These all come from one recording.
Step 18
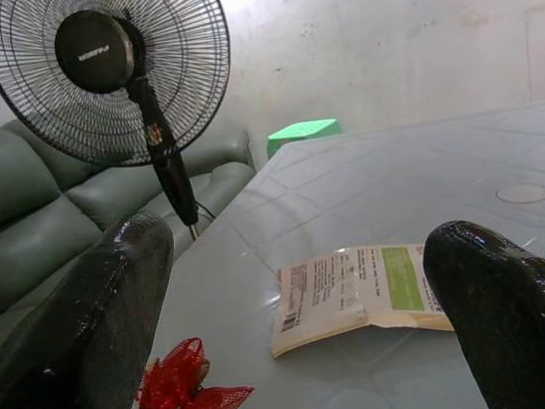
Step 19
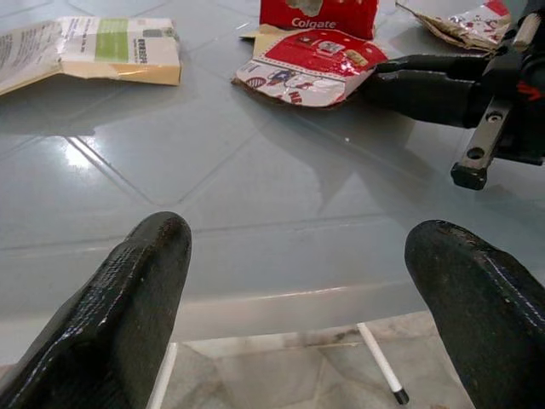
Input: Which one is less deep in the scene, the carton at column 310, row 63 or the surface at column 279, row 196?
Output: the surface at column 279, row 196
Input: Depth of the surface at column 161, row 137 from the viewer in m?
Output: 0.21 meters
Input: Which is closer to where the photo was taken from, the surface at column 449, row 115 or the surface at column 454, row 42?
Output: the surface at column 449, row 115
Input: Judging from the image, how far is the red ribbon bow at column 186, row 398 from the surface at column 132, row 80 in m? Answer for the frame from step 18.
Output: 0.64 meters
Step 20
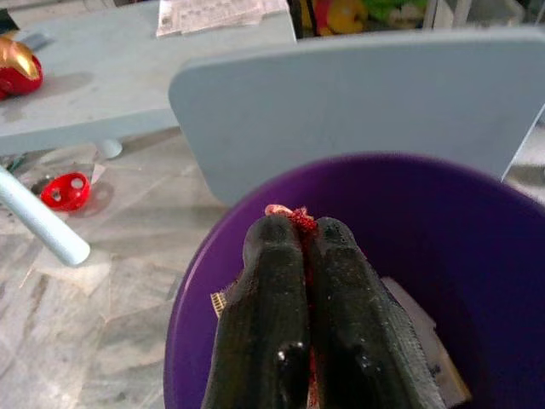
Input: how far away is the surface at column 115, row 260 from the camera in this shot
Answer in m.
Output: 1.00 meters
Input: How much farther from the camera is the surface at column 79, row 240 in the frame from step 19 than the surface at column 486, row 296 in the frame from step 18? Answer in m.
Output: 0.08 meters
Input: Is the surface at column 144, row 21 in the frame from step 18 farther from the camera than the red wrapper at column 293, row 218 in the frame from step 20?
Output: yes
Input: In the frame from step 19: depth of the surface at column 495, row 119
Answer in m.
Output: 0.15 meters
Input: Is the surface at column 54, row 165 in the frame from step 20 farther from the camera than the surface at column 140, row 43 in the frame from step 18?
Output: yes
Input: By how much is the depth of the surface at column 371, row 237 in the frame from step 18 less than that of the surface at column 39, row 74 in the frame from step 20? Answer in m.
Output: 0.26 meters
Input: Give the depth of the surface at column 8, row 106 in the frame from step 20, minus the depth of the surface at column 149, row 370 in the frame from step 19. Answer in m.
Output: 0.62 meters
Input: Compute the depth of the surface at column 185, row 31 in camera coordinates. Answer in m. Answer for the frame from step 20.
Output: 0.78 meters
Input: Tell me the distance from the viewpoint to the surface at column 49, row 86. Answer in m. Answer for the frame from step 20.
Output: 0.72 meters
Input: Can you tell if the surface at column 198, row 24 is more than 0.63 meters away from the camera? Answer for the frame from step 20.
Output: yes
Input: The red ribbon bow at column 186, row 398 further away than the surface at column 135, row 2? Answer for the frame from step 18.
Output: no
